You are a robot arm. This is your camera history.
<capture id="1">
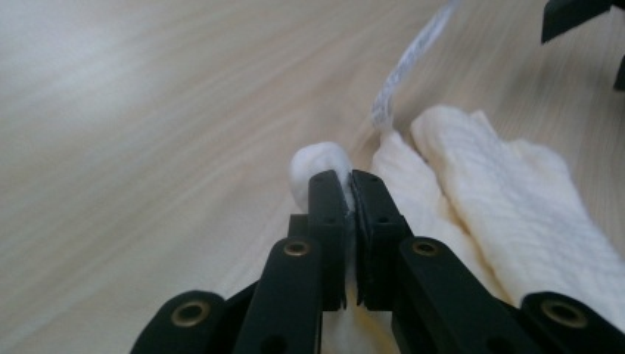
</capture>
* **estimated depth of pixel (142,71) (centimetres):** 17.2
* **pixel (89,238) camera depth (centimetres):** 12.3
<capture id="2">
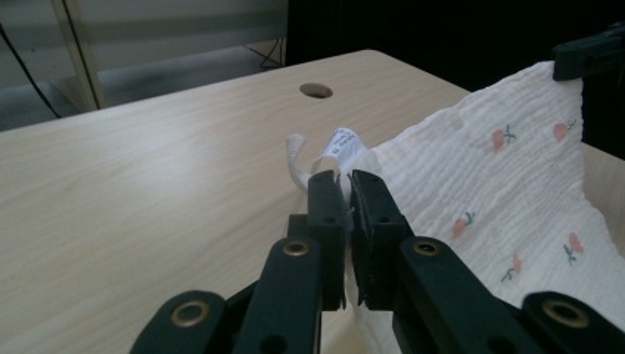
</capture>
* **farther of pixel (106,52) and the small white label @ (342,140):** pixel (106,52)
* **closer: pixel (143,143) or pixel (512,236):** pixel (512,236)
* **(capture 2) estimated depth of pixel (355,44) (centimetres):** 116.9
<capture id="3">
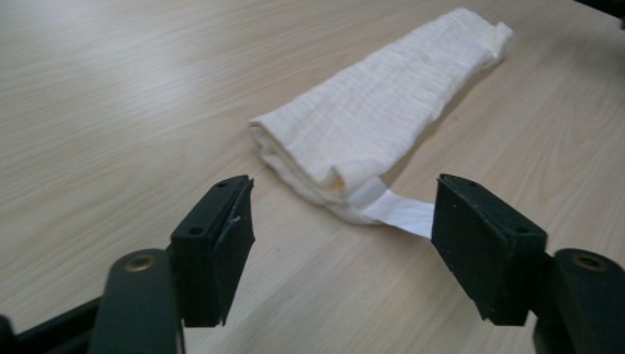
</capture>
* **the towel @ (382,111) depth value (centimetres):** 22.9
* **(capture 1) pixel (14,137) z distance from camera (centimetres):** 14.0
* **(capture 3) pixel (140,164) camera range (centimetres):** 18.5
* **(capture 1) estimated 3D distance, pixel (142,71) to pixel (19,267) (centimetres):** 10.7
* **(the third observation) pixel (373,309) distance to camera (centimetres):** 15.4
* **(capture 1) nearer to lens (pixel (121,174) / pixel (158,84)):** pixel (121,174)
